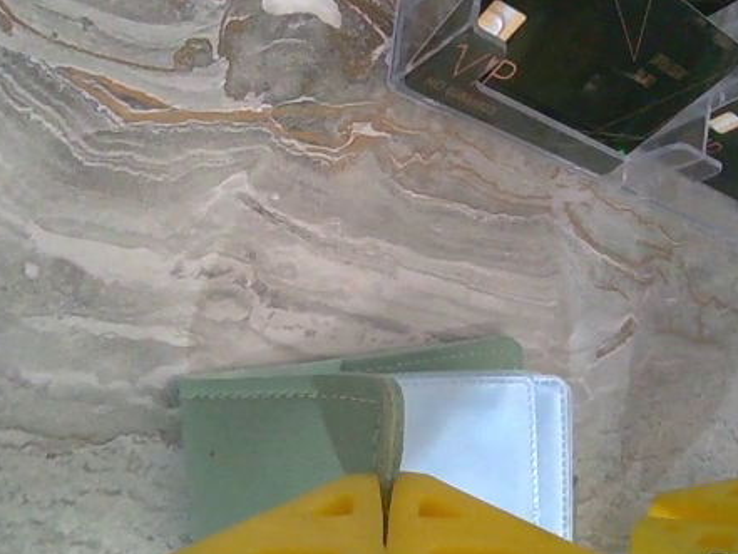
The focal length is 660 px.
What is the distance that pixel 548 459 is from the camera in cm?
15.9

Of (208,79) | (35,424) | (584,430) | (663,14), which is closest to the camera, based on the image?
(35,424)

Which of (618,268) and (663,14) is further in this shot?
(618,268)

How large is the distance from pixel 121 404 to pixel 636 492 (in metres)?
0.175

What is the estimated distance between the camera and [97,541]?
12.6cm

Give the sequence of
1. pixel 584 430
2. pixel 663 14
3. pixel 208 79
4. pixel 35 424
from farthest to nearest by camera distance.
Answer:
pixel 584 430
pixel 663 14
pixel 208 79
pixel 35 424

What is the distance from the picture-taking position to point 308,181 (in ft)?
0.513

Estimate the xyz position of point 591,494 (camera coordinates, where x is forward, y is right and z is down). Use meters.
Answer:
(0.209, 0.071, 0.069)

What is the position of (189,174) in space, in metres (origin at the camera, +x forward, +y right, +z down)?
(0.140, -0.038, -0.022)

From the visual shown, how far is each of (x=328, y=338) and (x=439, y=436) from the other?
0.034 metres

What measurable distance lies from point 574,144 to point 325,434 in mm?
116

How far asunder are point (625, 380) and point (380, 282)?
10.5 centimetres

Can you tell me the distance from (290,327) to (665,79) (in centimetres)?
12.7

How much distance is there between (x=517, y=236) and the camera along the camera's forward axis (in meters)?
0.196

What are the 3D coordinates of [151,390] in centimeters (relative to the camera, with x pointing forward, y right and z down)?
(13.3, -4.4, 2.3)

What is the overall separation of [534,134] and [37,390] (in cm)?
14.4

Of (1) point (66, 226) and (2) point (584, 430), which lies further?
(2) point (584, 430)

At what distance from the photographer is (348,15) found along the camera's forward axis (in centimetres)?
16.5

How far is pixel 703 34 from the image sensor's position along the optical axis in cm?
17.2

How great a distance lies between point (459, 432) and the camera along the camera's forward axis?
15.5 cm

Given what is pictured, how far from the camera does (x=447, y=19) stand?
155mm

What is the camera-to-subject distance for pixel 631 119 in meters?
0.195

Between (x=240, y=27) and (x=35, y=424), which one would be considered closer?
(x=35, y=424)
